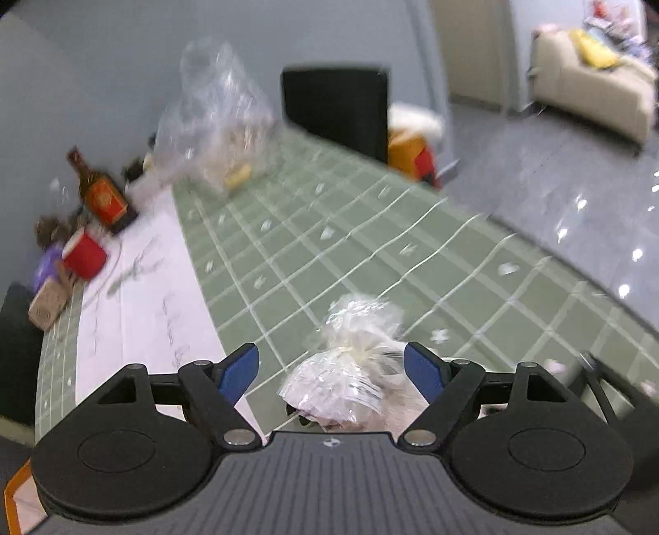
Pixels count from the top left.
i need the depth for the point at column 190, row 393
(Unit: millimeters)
Roughly 78 millimeters from the viewpoint.
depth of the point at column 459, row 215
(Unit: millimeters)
313 millimeters, roughly.
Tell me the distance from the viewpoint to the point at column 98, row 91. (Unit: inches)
Its depth is about 21.0 inches.
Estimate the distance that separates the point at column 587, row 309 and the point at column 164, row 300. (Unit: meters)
0.489 meters
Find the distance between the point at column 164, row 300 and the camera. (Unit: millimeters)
Roughly 384 millimeters from the viewpoint.
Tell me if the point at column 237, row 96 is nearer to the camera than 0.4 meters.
No.
